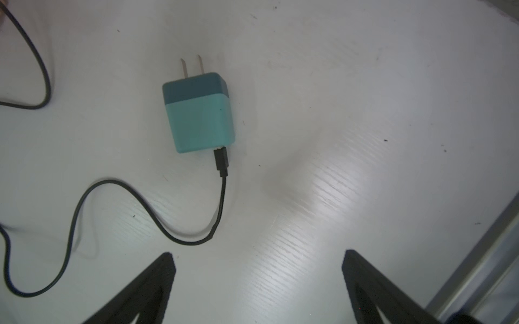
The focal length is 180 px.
The TCP must translate sideways to align with the teal adapter at <199, 114>, by 1.6 inches left.
The range from the camera to the teal adapter at <199, 114> is 5.0 inches.
